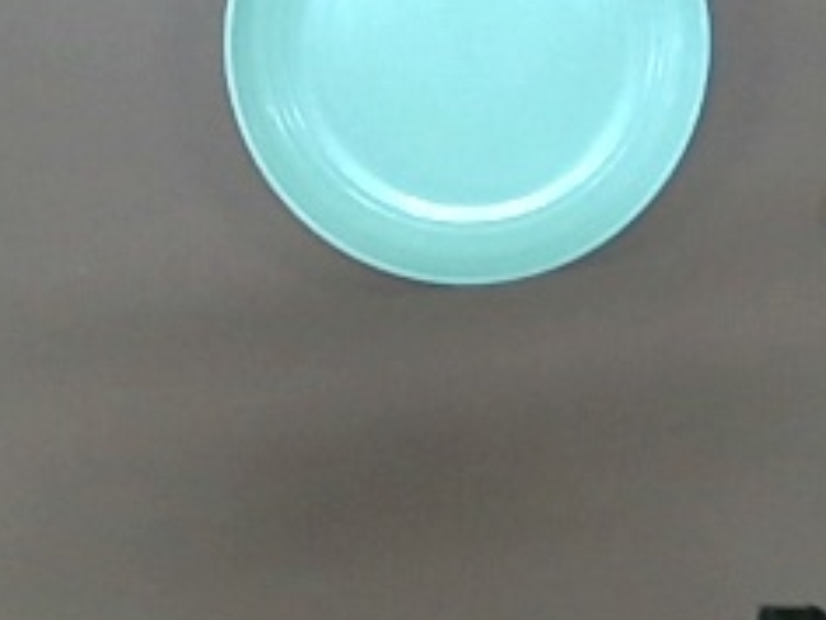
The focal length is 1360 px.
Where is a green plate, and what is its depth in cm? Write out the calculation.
Pixel: (470, 43)
Endpoints: (225, 43), (708, 43)
Apparent size = 708 - 225 = 483 px
Physical size: about 19.7 cm
Distance = focal length * physical size / apparent size = 1360 * 19.7 / 483 = 55.5 cm
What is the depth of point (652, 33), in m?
0.56
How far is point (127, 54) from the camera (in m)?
0.58
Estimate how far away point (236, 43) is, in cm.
55.2
